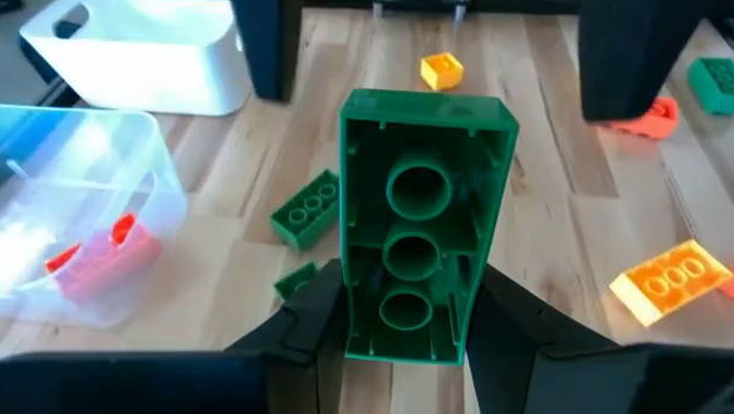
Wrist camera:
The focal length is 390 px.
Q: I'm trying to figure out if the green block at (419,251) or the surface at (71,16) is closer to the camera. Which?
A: The green block at (419,251)
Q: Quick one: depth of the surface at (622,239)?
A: Around 0.291m
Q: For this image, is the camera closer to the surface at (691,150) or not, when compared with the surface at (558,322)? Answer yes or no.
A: No
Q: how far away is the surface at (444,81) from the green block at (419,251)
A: Around 0.348m
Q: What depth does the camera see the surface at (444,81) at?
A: Around 0.401m
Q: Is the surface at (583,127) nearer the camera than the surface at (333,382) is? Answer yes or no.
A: No
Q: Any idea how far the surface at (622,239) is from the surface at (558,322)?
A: Around 0.274m
